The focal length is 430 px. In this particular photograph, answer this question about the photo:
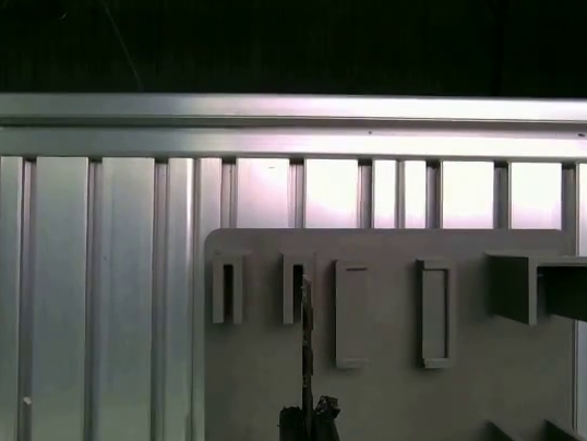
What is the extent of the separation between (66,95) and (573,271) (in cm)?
29.4

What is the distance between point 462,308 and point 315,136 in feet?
0.42

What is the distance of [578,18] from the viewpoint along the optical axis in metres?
1.09

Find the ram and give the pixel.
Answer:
[307, 335]

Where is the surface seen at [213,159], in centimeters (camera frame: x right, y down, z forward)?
(-4.7, -3.5, 25.2)

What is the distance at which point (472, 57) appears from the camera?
1067 millimetres

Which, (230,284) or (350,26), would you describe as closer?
(230,284)

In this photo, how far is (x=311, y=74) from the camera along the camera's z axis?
1.05 m

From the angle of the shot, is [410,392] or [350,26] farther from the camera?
[350,26]

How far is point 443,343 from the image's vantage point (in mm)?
233

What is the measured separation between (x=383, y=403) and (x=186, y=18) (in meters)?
1.05

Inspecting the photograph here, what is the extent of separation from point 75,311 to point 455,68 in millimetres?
1053

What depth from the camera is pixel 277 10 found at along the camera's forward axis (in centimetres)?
105.9

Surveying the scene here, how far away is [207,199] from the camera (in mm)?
250

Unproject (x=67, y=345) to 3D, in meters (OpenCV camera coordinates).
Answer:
(-0.132, 0.073, 0.242)

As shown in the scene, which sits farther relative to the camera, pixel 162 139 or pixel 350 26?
pixel 350 26

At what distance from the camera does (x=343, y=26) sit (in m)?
1.06

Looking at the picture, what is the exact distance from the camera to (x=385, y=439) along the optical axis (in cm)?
23.9
